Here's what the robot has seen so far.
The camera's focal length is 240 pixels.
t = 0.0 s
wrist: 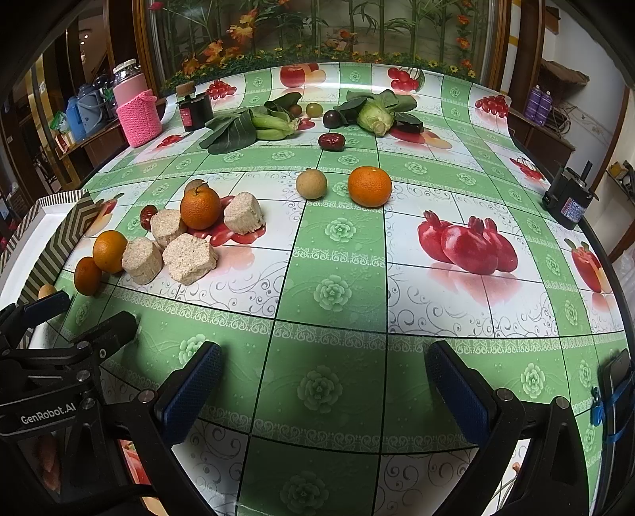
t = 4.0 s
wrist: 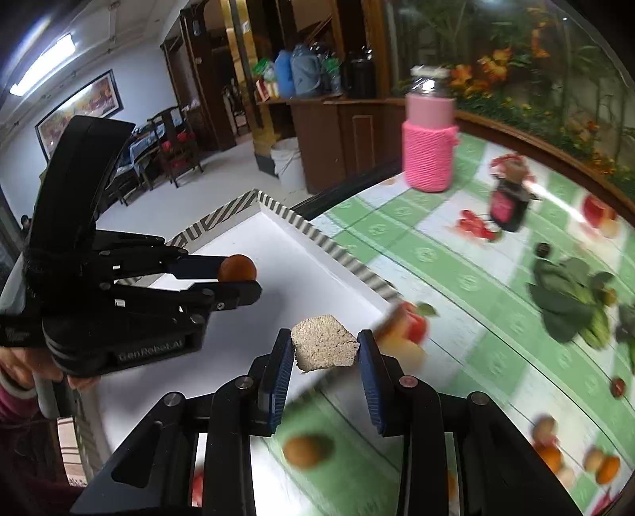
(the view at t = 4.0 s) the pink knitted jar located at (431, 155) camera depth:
11 inches
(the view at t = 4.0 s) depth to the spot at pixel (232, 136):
123 inches
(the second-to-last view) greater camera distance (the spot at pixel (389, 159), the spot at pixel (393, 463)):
the spot at pixel (389, 159)
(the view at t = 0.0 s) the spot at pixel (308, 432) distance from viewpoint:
4 inches
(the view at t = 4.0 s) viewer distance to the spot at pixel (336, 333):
4 inches
